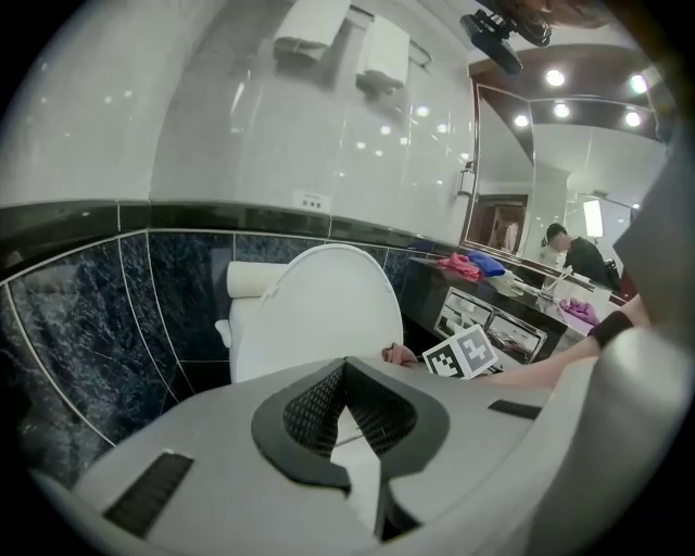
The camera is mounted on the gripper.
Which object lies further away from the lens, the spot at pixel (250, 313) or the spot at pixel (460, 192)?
The spot at pixel (460, 192).
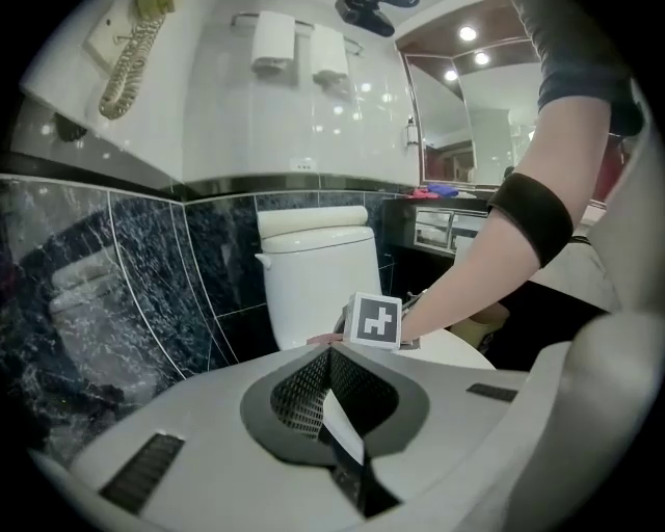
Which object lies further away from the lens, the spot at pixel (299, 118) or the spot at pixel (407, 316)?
The spot at pixel (299, 118).
